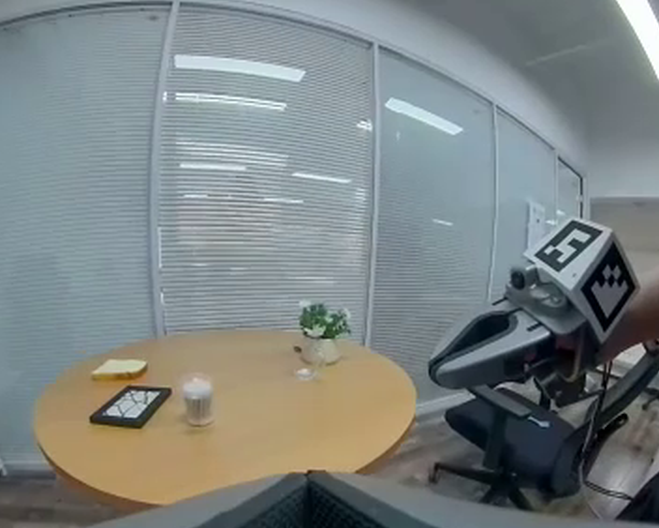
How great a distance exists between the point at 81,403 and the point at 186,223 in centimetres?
89.1

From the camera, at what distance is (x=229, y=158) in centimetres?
125.0

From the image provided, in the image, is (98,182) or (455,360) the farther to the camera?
(98,182)

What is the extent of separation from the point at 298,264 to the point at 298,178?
16.65 inches

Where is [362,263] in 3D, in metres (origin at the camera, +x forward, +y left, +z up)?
(1.547, -0.178, 0.007)

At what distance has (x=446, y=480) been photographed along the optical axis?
1127 millimetres

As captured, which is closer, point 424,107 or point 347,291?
point 347,291

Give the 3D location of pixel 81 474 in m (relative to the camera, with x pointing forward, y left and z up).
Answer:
(0.235, 0.350, -0.280)

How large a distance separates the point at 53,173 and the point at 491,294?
2.736 meters

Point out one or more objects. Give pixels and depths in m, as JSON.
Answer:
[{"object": "board", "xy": [131, 405], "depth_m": 0.439}, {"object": "container", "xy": [197, 397], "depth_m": 0.415}]

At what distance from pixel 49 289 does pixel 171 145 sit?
0.837m

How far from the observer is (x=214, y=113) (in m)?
1.216

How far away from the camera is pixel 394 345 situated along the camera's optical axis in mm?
1655

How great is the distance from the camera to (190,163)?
46.33 inches

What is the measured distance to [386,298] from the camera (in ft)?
5.305

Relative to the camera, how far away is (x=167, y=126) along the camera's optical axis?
1.129 metres

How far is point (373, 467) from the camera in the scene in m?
0.361

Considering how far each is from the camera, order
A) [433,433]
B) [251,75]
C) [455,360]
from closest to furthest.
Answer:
[455,360]
[251,75]
[433,433]
